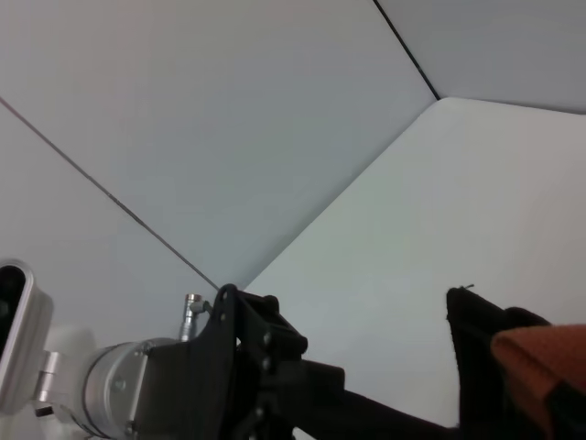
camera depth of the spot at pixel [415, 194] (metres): 0.668
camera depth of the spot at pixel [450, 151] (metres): 0.683
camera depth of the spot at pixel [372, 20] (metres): 0.734
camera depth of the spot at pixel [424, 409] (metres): 0.452
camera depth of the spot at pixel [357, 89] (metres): 0.756
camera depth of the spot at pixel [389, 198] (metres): 0.696
